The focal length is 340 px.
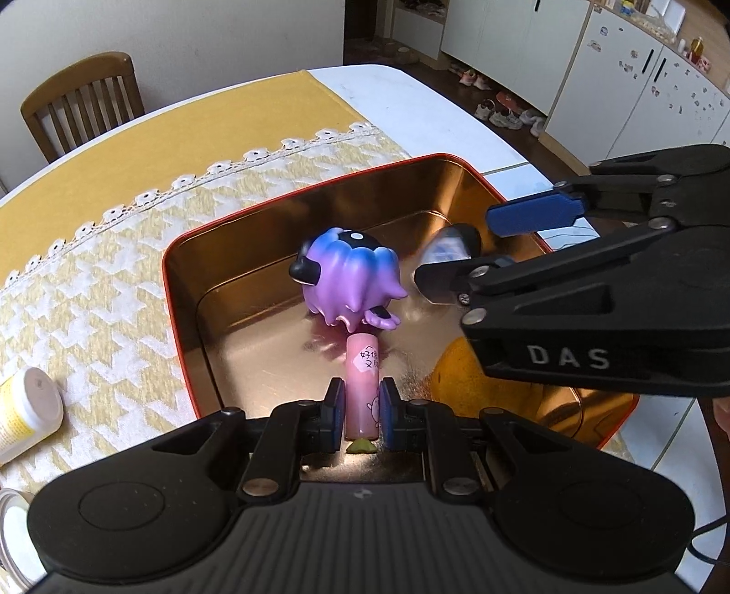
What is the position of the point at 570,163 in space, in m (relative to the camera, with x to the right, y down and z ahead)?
(1.172, -0.788, 1.529)

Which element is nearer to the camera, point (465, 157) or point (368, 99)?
point (465, 157)

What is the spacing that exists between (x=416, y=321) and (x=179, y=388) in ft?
0.482

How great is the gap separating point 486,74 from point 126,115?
2031 millimetres

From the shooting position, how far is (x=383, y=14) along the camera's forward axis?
2067 millimetres

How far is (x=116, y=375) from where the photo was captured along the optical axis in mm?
173

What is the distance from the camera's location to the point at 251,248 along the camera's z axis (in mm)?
183

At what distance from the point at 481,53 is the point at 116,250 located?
7.578ft

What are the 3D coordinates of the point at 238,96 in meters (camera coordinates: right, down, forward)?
(-0.144, -0.245, 0.331)

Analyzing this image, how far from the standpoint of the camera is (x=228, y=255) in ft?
0.578

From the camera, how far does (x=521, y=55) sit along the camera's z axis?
1.410 metres

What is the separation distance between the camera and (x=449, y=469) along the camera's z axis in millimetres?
66

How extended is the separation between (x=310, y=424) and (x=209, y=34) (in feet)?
3.662

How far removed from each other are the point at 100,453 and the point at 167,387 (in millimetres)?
67

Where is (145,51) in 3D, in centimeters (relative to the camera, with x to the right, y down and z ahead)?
(-62.1, -72.8, 62.6)

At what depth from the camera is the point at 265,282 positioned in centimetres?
20.2

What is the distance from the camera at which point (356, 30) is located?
2.183 m

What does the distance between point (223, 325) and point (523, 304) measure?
16.6cm

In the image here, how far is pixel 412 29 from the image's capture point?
78.68 inches

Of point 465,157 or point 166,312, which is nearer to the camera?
point 166,312

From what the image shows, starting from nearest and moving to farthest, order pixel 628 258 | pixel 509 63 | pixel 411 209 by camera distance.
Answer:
pixel 628 258, pixel 411 209, pixel 509 63

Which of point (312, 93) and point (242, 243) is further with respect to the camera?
point (312, 93)

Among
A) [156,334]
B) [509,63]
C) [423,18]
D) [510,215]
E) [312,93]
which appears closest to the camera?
[510,215]
